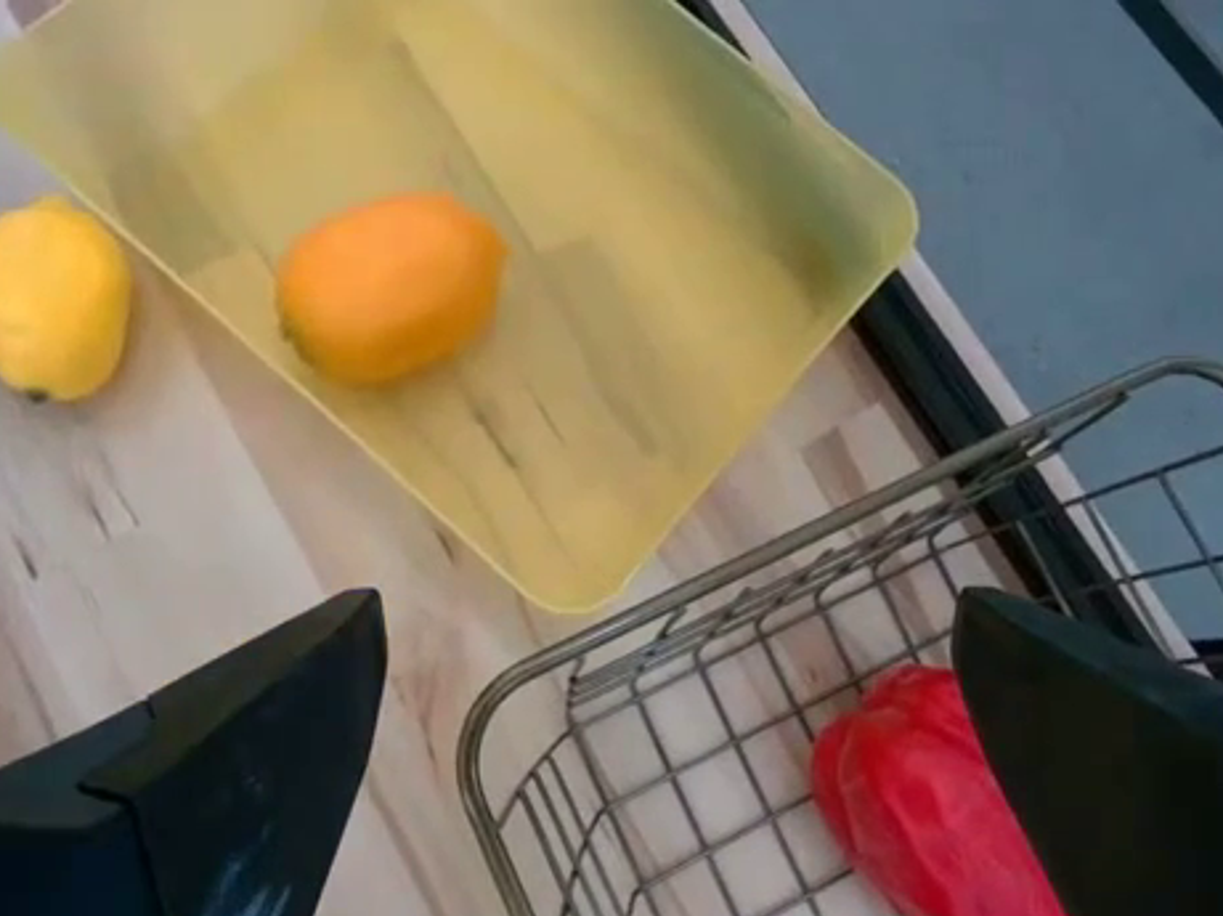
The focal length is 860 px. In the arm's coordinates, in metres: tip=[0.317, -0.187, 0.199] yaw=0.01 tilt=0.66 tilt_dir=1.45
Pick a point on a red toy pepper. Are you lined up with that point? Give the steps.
Red toy pepper: at (908, 795)
Where the gripper would land, going straight down: (570, 700)
Gap right in the image ≈ 0.093 m
Gap up in the image ≈ -0.027 m
Image right, in the arm's axes = (cos(yaw), sin(yaw)) = (cos(0.01), sin(0.01)) = (1.000, 0.010)
Image up, in the arm's axes = (-sin(yaw), cos(yaw)) = (-0.010, 1.000)
Move = gap right × image right + gap up × image up = 0.093 × (1.000, 0.010) + (-0.027) × (-0.010, 1.000) = (0.093, -0.026) m
Goal = tip + move = (0.317, -0.187) + (0.093, -0.026) = (0.410, -0.213) m
Length of the move = √(0.093² + (-0.026)²) = 0.097 m
Lined up (within 0.02 m)? 0.097 ≥ 0.02, so no
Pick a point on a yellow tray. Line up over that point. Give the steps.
Yellow tray: at (707, 224)
Where the gripper would land, going straight down: (570, 700)
Gap right in the image ≈ 0.054 m
Gap up in the image ≈ 0.189 m
Image right, in the arm's axes = (cos(yaw), sin(yaw)) = (cos(0.01), sin(0.01)) = (1.000, 0.010)
Image up, in the arm's axes = (-sin(yaw), cos(yaw)) = (-0.010, 1.000)
Move = gap right × image right + gap up × image up = 0.054 × (1.000, 0.010) + 0.189 × (-0.010, 1.000) = (0.052, 0.190) m
Goal = tip + move = (0.317, -0.187) + (0.052, 0.190) = (0.369, 0.003) m
Length of the move = √(0.052² + 0.190²) = 0.197 m
Lined up before the move (within 0.02 m)? 0.197 ≥ 0.02, so no
